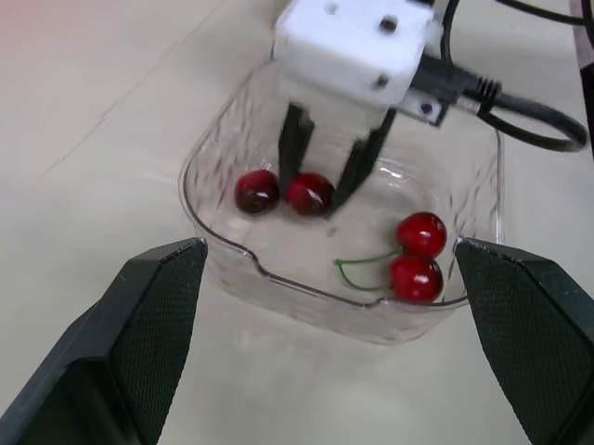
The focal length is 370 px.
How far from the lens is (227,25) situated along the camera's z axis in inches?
15.05

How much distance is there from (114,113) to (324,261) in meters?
0.212

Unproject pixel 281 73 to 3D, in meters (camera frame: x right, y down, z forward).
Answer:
(-0.006, -0.050, 0.125)

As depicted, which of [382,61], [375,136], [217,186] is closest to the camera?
[382,61]

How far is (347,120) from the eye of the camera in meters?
0.133

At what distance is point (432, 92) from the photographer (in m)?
0.126

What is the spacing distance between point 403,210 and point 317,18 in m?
0.173

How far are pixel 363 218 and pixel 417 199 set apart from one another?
0.152ft

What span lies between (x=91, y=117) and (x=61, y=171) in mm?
58

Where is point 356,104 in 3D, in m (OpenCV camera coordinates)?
(0.020, -0.040, 0.125)

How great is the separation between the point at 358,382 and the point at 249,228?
11.5 centimetres

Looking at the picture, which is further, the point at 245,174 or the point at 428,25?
the point at 245,174

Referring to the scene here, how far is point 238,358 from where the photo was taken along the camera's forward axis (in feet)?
0.656

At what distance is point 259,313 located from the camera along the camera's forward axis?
214 mm

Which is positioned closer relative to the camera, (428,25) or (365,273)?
(428,25)

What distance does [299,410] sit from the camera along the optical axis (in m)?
0.188

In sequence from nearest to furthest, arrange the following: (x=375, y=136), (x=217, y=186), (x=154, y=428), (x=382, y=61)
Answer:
(x=154, y=428) → (x=382, y=61) → (x=375, y=136) → (x=217, y=186)

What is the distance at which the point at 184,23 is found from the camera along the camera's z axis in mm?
378

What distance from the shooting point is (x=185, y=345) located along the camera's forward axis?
8.4 cm

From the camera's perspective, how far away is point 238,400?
18.7 cm

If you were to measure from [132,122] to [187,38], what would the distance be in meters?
0.127

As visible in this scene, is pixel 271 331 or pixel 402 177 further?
pixel 402 177

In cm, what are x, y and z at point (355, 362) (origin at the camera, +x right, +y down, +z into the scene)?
(3.1, 7.9, 20.3)
